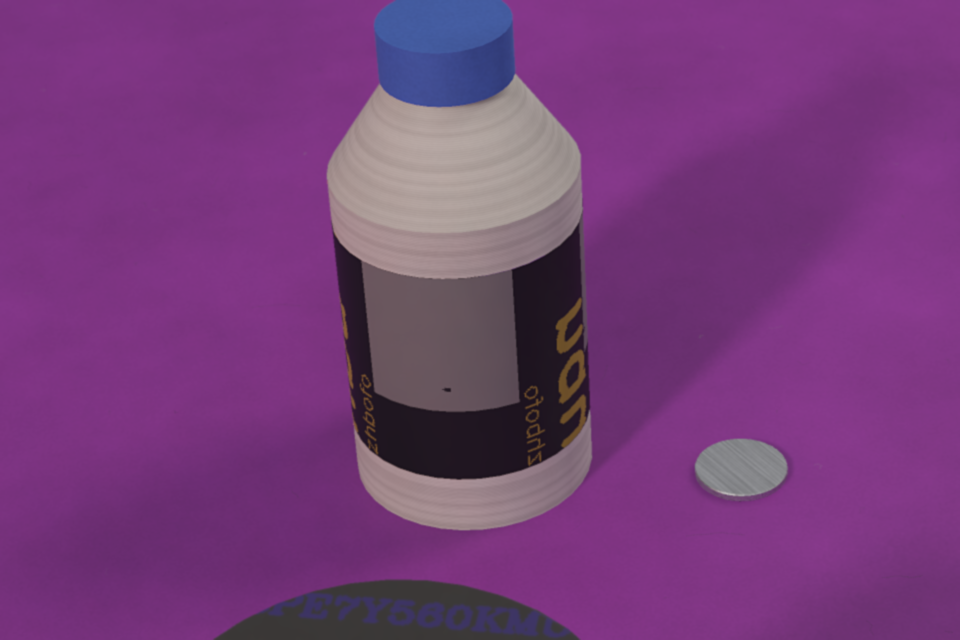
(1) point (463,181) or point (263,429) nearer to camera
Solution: point (463,181)
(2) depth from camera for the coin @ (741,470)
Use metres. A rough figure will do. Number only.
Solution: 0.57
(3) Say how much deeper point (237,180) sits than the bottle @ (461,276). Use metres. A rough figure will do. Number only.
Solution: 0.18
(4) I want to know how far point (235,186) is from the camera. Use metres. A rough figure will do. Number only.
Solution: 0.70
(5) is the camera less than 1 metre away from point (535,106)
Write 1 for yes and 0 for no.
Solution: 1
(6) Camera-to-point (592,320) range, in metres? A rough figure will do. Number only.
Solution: 0.63
